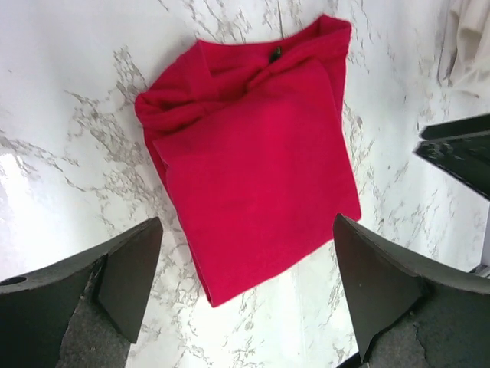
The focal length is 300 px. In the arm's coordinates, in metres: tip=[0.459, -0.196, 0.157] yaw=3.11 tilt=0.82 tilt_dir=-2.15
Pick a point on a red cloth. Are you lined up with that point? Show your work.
Red cloth: at (243, 138)
Spot straight below the gripper: (183, 185)
Error right in the picture ~ 0.052 m
Error up in the picture ~ 0.035 m
Picture right, in the arm's axes = (cos(yaw), sin(yaw)) = (cos(3.11), sin(3.11)) = (-1.000, 0.032)
Picture up, in the arm's axes = (-sin(yaw), cos(yaw)) = (-0.032, -1.000)
Move = error right * picture right + error up * picture up = 0.052 * (-1.000, 0.032) + 0.035 * (-0.032, -1.000) = (-0.053, -0.033) m
Goal = tip + move = (0.459, -0.196) + (-0.053, -0.033) = (0.406, -0.229) m
Distance to move = sqrt((-0.053)**2 + (-0.033)**2) = 0.062 m
Lined up (within 0.02 m)? 0.062 >= 0.02, so no
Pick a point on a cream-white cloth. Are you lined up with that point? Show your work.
Cream-white cloth: at (465, 57)
Spot straight below the gripper: (183, 185)
Error right in the picture ~ 0.398 m
Error up in the picture ~ 0.136 m
Picture right, in the arm's axes = (cos(yaw), sin(yaw)) = (cos(3.11), sin(3.11)) = (-1.000, 0.032)
Picture up, in the arm's axes = (-sin(yaw), cos(yaw)) = (-0.032, -1.000)
Move = error right * picture right + error up * picture up = 0.398 * (-1.000, 0.032) + 0.136 * (-0.032, -1.000) = (-0.402, -0.123) m
Goal = tip + move = (0.459, -0.196) + (-0.402, -0.123) = (0.057, -0.319) m
Distance to move = sqrt((-0.402)**2 + (-0.123)**2) = 0.420 m
Lined up (within 0.02 m)? 0.420 >= 0.02, so no
